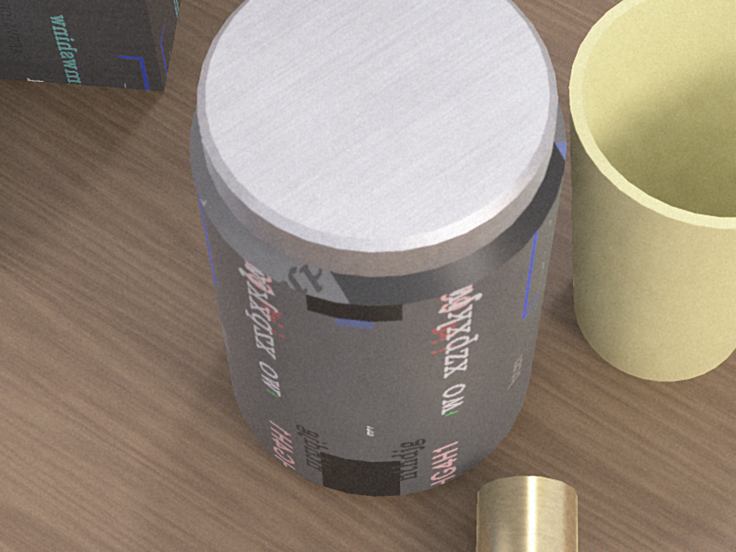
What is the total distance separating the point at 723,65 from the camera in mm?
461

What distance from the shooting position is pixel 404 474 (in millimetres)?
470

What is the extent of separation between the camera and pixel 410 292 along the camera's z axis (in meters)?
0.382

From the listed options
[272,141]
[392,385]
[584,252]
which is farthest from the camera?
[584,252]

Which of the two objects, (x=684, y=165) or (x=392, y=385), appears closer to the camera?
(x=392, y=385)

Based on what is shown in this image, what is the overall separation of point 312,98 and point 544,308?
155 mm

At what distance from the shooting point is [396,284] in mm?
381

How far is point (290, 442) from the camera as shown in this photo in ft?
1.536

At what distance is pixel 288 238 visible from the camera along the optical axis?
37.3 cm

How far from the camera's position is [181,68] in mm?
559

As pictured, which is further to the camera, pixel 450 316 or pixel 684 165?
pixel 684 165

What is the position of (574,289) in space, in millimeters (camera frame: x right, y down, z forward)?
(59, 4, 503)

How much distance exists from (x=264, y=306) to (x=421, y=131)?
0.057 metres

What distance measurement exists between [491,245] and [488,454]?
0.118 metres

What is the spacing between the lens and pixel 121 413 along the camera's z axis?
502 millimetres

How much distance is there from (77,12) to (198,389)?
11.8cm

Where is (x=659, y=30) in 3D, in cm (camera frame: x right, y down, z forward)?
(7.5, -6.3, 44.9)
